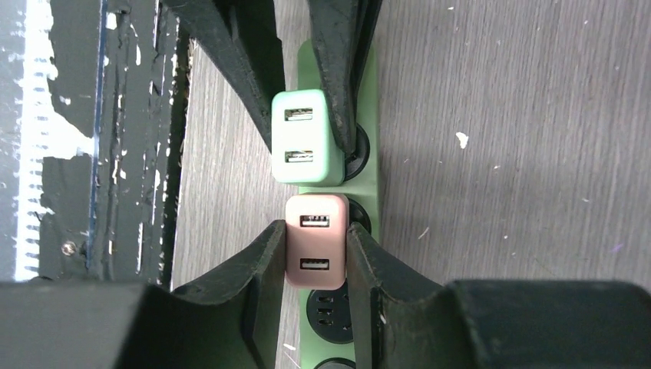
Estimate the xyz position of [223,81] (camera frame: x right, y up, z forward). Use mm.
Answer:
(-69, 76, 234)

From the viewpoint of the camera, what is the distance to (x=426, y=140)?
8.43 inches

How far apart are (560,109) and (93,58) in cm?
32.3

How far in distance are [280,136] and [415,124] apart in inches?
4.24

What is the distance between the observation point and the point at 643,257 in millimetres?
197

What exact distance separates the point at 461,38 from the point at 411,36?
0.031 meters

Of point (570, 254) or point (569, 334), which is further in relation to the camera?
point (570, 254)

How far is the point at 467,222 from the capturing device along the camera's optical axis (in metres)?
0.212

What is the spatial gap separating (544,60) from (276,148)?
17.7cm

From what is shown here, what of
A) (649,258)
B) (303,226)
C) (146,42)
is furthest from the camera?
(146,42)

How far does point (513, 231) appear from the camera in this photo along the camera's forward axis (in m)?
0.208

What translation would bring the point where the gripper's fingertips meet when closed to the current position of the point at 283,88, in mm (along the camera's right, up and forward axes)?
(-16, 69, 18)

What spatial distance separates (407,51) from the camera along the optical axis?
213 millimetres

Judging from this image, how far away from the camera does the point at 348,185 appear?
185 millimetres

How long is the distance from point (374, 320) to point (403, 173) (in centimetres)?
16.0

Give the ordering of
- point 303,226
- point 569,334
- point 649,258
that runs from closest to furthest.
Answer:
point 569,334, point 303,226, point 649,258

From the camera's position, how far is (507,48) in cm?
20.4

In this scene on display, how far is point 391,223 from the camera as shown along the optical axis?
0.220m

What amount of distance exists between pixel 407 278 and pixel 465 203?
14.8 cm

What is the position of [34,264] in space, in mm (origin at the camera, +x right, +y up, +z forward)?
(-229, -60, 262)

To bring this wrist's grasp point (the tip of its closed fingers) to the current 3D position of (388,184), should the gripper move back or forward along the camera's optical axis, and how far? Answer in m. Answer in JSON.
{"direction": "forward", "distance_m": 0.070}

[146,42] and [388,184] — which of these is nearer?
[388,184]

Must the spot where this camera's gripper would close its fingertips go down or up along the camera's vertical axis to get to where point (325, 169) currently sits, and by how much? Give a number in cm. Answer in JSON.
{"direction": "up", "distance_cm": 2.6}

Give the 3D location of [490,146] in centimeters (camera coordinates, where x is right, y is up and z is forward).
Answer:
(10.6, 2.7, 20.8)

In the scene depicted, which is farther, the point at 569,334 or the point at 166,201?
the point at 166,201

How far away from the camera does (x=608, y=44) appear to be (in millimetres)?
195

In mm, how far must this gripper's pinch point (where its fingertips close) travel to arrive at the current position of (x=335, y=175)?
27
